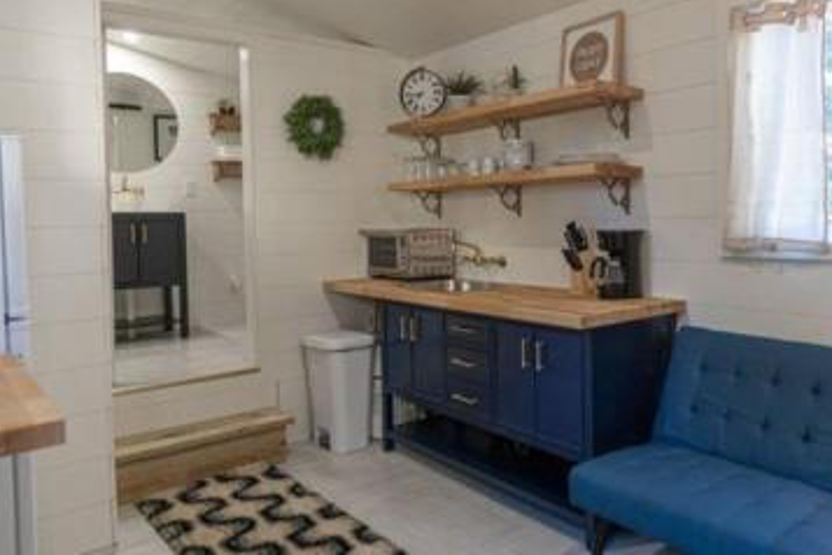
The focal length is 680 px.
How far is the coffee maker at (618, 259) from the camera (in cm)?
298.4
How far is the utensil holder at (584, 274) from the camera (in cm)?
310.4
